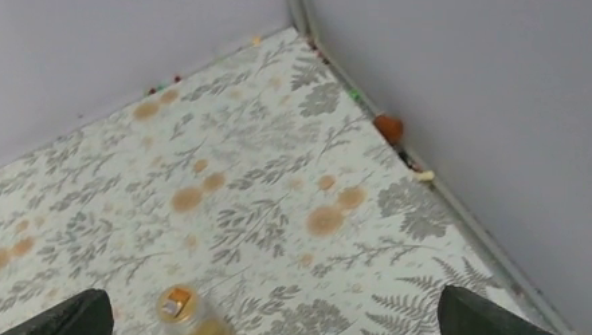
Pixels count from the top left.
What's the camera's distance to the point at (304, 36)? -> About 0.904 meters.
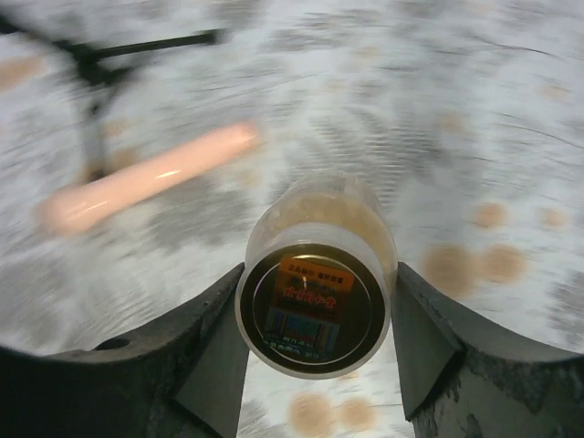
What's the camera's distance to the point at (274, 119)? -> About 0.366 meters.
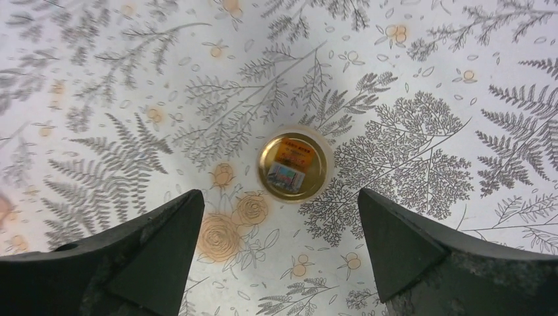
What's the camera's distance to the point at (125, 51)? -> About 0.252 meters.
